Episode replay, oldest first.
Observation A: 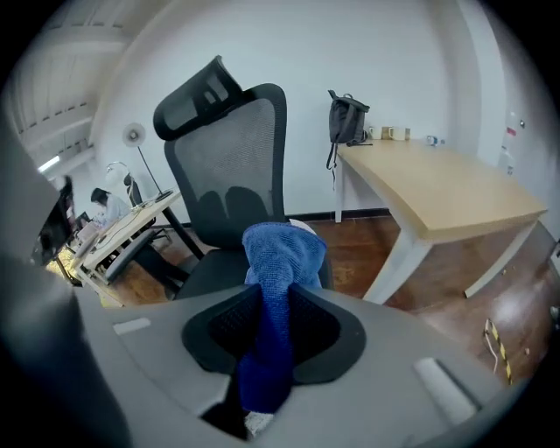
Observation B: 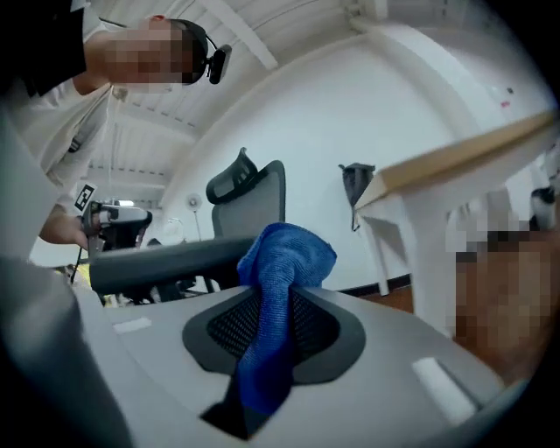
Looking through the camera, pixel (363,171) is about 58.6 centimetres away.
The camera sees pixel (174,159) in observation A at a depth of 34.8 centimetres.
